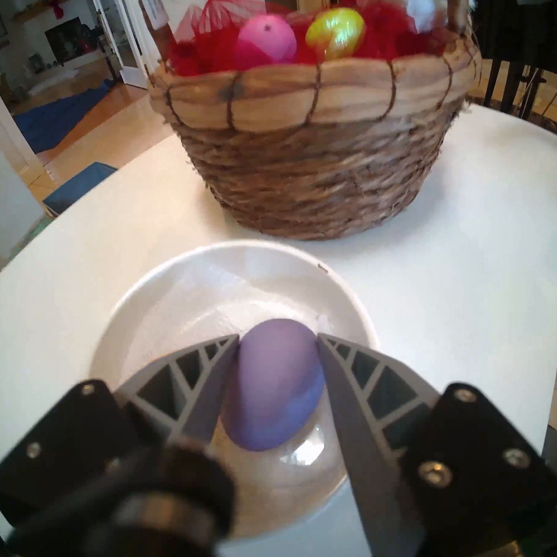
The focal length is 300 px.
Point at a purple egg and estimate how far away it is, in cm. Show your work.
Location: (274, 381)
Edges: (257, 451), (292, 319)
Span in pixels = √((292 − 257)² + (451 − 319)²) = 137 px
True span ≈ 5.7 cm
Depth = focal length × true span / span in pixels = 300 × 5.7 / 137 = 12.5 cm
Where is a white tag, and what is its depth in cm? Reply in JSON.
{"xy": [152, 6], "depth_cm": 18.2}
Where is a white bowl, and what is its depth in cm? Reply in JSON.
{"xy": [142, 314], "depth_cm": 16.2}
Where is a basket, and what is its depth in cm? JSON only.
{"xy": [315, 157], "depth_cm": 16.3}
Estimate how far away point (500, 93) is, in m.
1.888
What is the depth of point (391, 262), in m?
0.213
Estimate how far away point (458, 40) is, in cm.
17.0
